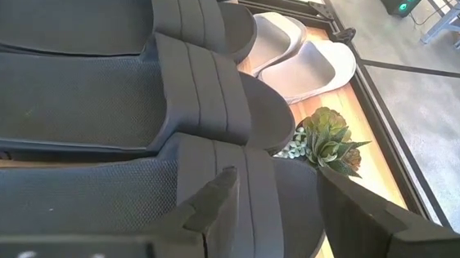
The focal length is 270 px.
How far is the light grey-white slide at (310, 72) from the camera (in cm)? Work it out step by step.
Actual size ≈ 9.7 cm
Edge pixels: (298, 53), (323, 92)
Apparent size = √((323 - 298)² + (92 - 53)²) = 46 px
Distance = focal length × actual size / apparent size = 270 × 9.7 / 46 = 56.9 cm
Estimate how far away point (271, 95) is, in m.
0.245
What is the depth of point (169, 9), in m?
0.211
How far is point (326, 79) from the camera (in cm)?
51.9
